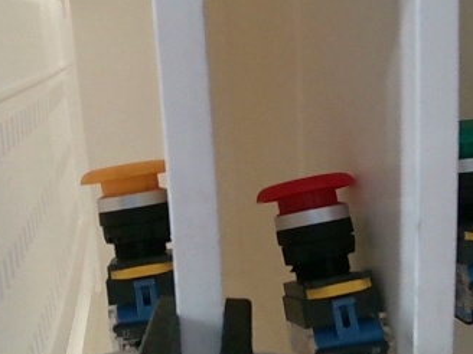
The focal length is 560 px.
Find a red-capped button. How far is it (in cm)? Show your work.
Position in the image: (309, 192)
Edges: (261, 202), (351, 184)
Apparent size = √((351 − 261)² + (202 − 184)²) = 92 px
True size ≈ 3.4 cm
Distance = focal length × true size ÷ apparent size = 560 × 3.4 ÷ 92 = 20.7 cm
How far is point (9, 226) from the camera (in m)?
0.211
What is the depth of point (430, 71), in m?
0.147
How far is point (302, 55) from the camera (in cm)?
24.2
